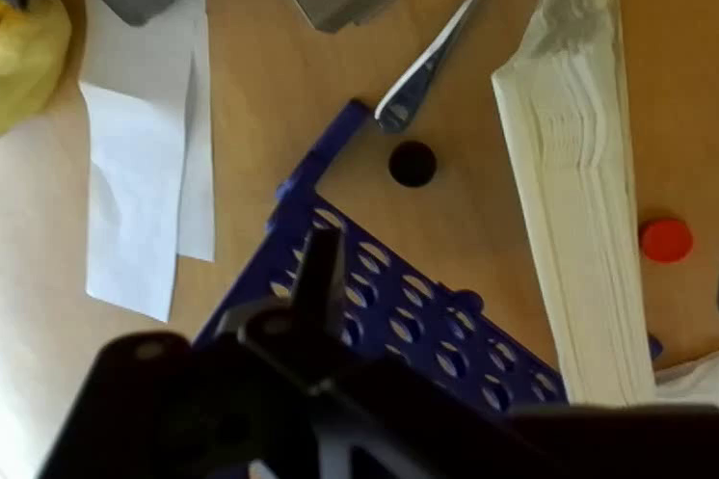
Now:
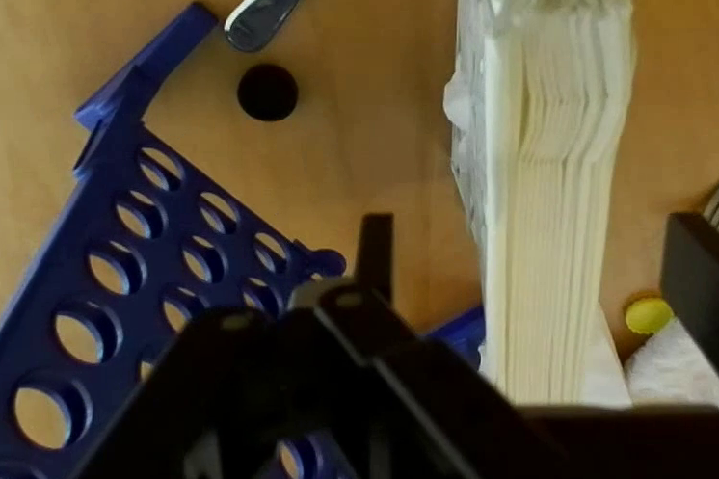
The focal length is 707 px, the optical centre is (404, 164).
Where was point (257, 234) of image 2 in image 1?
[405, 276]
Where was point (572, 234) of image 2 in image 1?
[599, 227]
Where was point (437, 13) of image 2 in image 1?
hidden
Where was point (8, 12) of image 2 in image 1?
[229, 122]
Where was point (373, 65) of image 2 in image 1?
[493, 133]
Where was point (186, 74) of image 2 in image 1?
[351, 156]
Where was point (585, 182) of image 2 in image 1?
[596, 182]
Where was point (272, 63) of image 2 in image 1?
[414, 140]
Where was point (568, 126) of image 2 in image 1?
[572, 139]
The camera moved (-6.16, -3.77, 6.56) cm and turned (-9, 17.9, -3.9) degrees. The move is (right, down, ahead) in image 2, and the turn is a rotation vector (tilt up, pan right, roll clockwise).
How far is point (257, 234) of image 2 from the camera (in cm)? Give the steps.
Same point in image 1: (405, 276)
Lens distortion: small
Corrected for the turn = (405, 276) rotated by (9, -17.9, 3.9) degrees = (174, 158)
Shift in x = 174 - 257 = -83 px
Pixels from centre = 174 - 404 = -230 px
Depth = (focal length * move right - pixels from centre * move ahead) / shift = (707 * (-6.16) - (-230) * 6.56) / (-83) = (-4355.12 - (-1508.8)) / (-83) = -2846.32 / (-83) = 34.3 cm
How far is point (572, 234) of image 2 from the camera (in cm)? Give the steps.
Same point in image 1: (599, 227)
Lens distortion: small
Corrected for the turn = (599, 227) rotated by (9, -17.9, 3.9) degrees = (372, 120)
Shift in x = 372 - 572 = -200 px
Pixels from centre = 372 - 404 = -32 px
Depth = (focal length * move right - pixels from centre * move ahead) / shift = (707 * (-6.16) - (-32) * 6.56) / (-200) = (-4355.12 - (-209.92)) / (-200) = -4145.2 / (-200) = 20.7 cm
